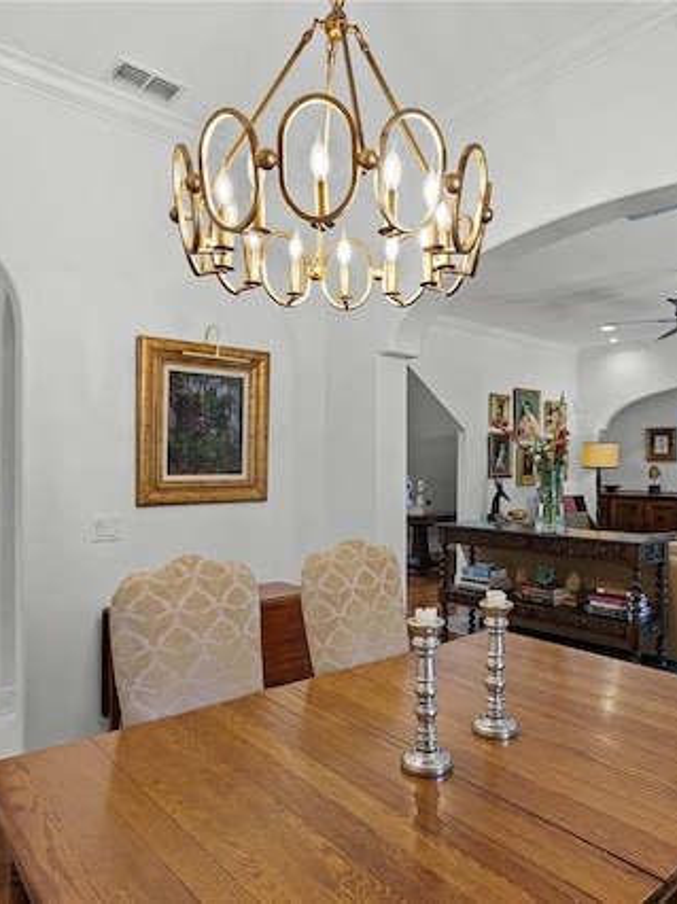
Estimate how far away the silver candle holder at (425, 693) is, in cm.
139.8
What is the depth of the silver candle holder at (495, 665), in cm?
158.7
